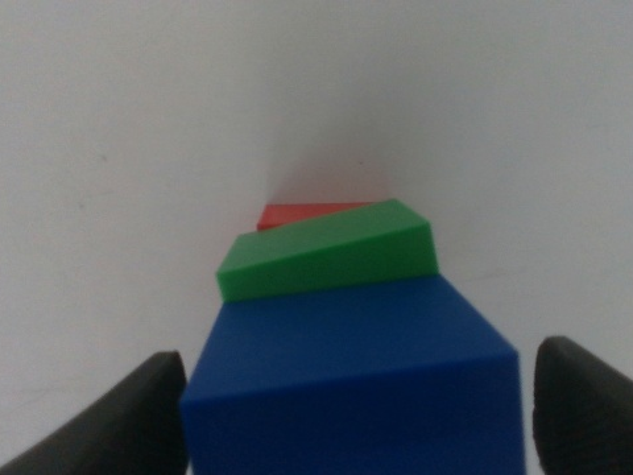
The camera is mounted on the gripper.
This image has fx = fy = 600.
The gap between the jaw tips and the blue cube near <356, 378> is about 2.0 centimetres.
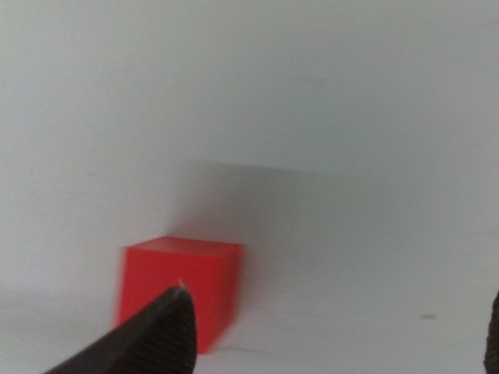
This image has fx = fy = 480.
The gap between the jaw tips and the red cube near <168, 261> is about 12.4 centimetres.
